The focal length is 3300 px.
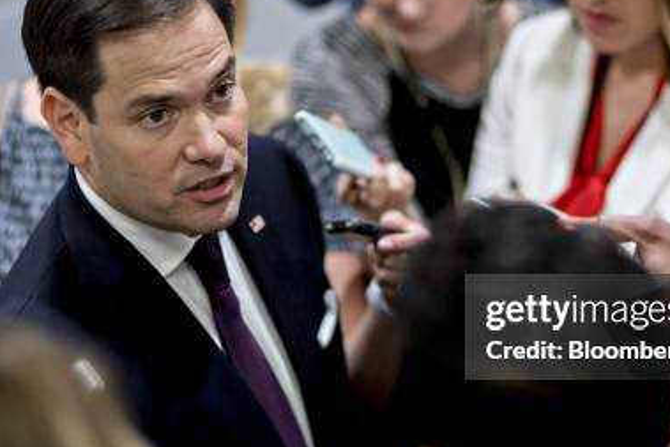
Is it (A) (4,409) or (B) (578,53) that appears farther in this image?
(B) (578,53)

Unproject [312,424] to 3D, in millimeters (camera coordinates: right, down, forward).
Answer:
(-32, 282, 4627)

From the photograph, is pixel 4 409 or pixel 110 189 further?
pixel 110 189

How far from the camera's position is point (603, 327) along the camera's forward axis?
3.73m

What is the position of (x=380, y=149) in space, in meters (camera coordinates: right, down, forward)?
(0.09, -0.14, 6.36)

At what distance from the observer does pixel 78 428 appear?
9.04 feet

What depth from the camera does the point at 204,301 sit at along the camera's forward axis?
4.44 m

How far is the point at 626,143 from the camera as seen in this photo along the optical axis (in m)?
5.81

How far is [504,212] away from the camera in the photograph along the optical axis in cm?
366

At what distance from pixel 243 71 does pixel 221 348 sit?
6.71 feet

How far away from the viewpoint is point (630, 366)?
364 centimetres

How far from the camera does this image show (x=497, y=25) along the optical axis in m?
6.77

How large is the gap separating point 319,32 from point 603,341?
308cm

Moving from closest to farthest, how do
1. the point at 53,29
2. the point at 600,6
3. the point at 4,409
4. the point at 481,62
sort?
the point at 4,409 → the point at 53,29 → the point at 600,6 → the point at 481,62

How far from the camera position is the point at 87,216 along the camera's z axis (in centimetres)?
432

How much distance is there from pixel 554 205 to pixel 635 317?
73.8 inches

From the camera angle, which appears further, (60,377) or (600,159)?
(600,159)

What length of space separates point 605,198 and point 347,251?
1.59 ft

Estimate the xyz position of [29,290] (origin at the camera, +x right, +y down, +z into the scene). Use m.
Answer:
(-0.39, 0.09, 4.21)

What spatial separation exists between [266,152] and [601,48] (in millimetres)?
1012

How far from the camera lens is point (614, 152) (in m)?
5.86

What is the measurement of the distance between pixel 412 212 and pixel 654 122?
1.50 feet

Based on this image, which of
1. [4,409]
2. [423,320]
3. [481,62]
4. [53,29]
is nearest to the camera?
[4,409]
